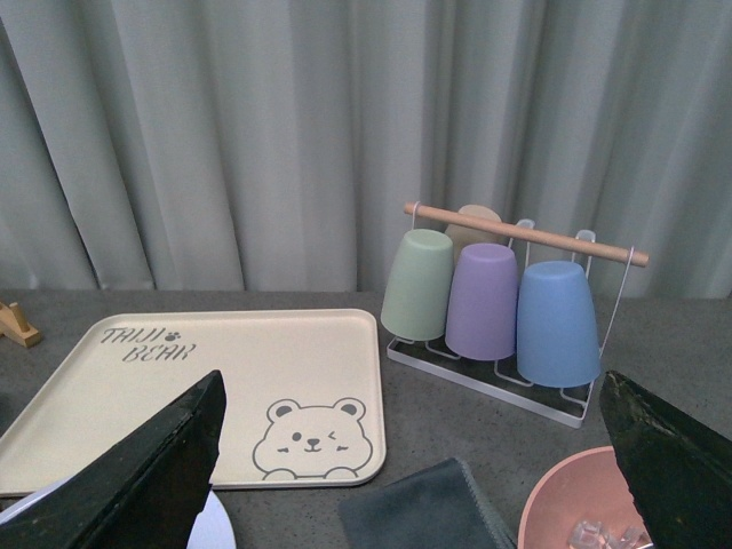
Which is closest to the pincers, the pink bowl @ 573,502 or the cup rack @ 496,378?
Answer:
pink bowl
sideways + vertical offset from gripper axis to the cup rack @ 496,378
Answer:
right: 5.4 inches, down: 11.1 inches
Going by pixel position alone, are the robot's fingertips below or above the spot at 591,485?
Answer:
above
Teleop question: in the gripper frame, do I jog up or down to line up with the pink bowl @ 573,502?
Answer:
down
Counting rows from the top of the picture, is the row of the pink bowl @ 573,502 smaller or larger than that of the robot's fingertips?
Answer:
larger
